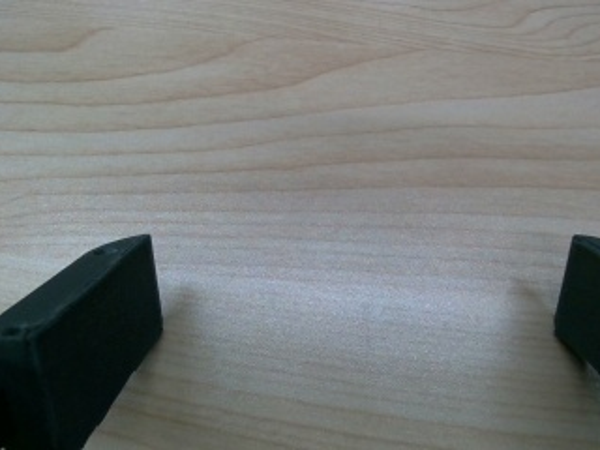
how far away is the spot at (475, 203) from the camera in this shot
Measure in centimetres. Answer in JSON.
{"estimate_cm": 10.9}
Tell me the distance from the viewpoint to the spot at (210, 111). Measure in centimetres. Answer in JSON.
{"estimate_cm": 12.8}
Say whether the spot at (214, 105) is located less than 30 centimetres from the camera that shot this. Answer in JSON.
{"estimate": true}
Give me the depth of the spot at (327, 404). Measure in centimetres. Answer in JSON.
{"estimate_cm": 8.9}
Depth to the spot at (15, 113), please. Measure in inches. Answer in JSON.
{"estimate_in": 5.2}
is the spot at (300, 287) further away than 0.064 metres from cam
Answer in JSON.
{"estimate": true}
